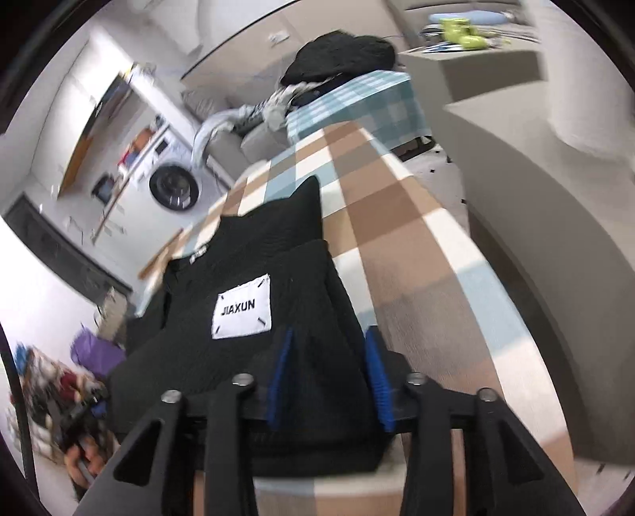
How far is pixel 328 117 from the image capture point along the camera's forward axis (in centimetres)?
88.8

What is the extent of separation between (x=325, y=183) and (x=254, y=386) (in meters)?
0.297

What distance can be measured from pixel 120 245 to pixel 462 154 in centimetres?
313.0

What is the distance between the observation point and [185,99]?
1388 millimetres

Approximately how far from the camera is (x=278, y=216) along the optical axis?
30.5 centimetres

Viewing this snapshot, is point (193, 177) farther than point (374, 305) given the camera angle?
Yes

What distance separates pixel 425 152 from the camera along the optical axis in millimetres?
1008

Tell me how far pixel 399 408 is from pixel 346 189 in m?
0.265

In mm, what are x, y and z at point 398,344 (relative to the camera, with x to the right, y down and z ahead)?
(50, 49, 157)

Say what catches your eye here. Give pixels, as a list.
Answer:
- white JIAXUN label (243, 308)
- beige counter (536, 191)

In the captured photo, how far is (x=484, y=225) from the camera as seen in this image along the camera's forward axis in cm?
26.5

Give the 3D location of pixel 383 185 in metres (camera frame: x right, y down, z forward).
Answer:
(0.065, -0.099, 0.256)

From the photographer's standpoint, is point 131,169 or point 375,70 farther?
point 131,169

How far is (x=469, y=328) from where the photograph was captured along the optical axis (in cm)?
13.6

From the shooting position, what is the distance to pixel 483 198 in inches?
9.07

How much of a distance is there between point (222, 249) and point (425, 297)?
0.317 metres

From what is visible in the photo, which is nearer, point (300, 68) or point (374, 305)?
point (374, 305)

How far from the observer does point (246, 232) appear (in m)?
0.343
